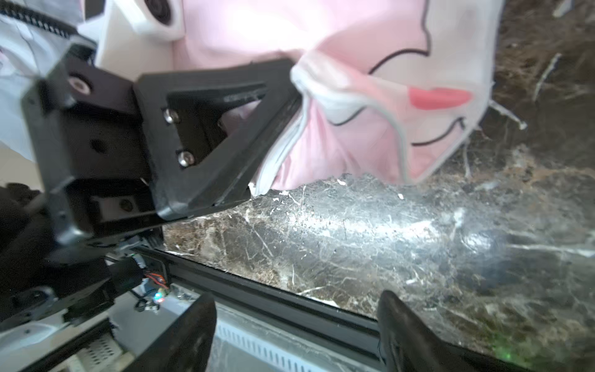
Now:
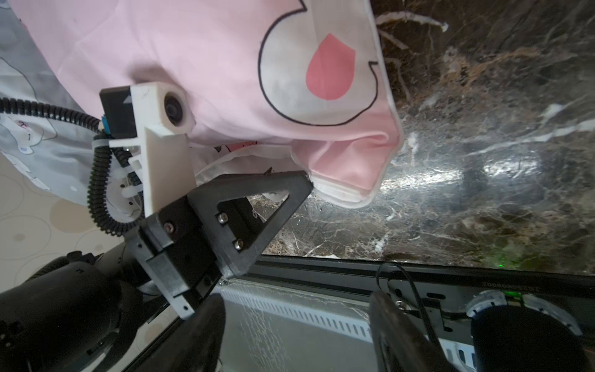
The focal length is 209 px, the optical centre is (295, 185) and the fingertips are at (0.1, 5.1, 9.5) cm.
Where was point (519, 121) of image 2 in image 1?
[568, 231]
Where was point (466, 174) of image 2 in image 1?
[503, 263]
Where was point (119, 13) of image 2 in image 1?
out of view
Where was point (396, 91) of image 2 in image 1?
[456, 165]
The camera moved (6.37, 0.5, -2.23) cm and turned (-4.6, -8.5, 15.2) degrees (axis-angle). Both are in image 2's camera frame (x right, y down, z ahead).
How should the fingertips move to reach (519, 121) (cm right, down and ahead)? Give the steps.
Match in image 1: (568, 231)
Lens distortion: small
Corrected for the turn = (568, 231) rotated by (4.6, 8.5, -15.2) degrees = (674, 127)
Parallax in x = 674 - 519 = 155 px
Pixels from centre = 674 - 295 = 379 px
Depth = (focal length × move right - pixels from centre × move ahead) / parallax = (209 × 6.37 - 379 × (-2.23)) / 155 = (1331.33 - (-845.17)) / 155 = 2176.5 / 155 = 14.0 cm
Right of the camera ≈ 15.1 cm
Down from the camera ≈ -4.0 cm
From the fingertips = (right, down, depth) - fingertips = (15.1, -4.0, 14.0) - (0.1, 5.1, 9.5) = (15.0, -9.1, 4.5) cm
Is that point where the fingertips would close? no
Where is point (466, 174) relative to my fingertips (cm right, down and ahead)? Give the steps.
Match in image 1: (503, 263)
Lens distortion: small
Corrected for the turn = (503, 263) rotated by (4.6, 8.5, -15.2) degrees = (585, 187)
Parallax in x = 585 - 466 = 119 px
Pixels from centre = 585 - 295 = 290 px
Depth = (focal length × move right - pixels from centre × move ahead) / parallax = (209 × 6.37 - 290 × (-2.23)) / 119 = (1331.33 - (-646.7)) / 119 = 1978.03 / 119 = 16.6 cm
Right of the camera = (x - centre x) × depth / focal length = (466 - 295) × 16.6 / 209 = 13.6 cm
Down from the camera = (y - centre y) × depth / focal length = (174 - 185) × 16.6 / 209 = -0.9 cm
From the fingertips = (right, down, depth) - fingertips = (13.6, -0.9, 16.6) - (0.1, 5.1, 9.5) = (13.5, -6.0, 7.1) cm
Is that point where the fingertips would close? no
